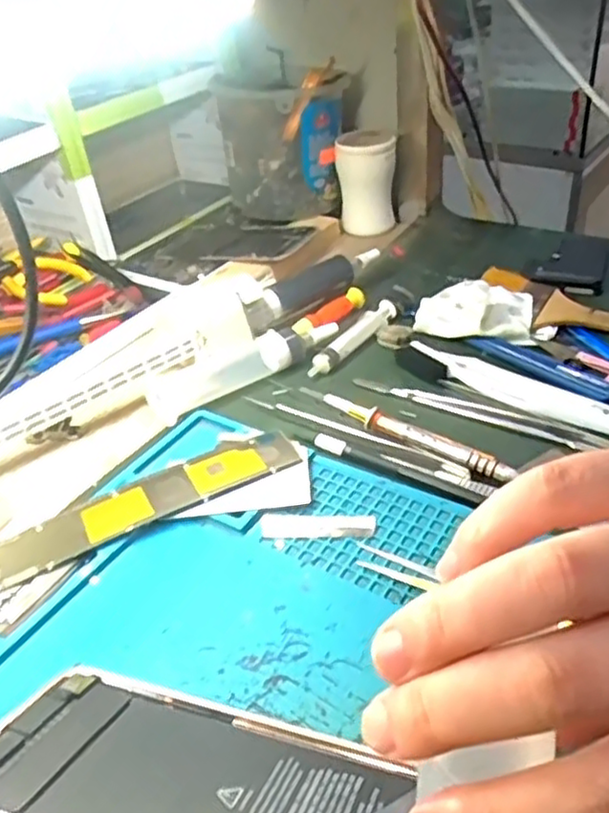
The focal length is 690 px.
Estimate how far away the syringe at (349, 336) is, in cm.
48.8
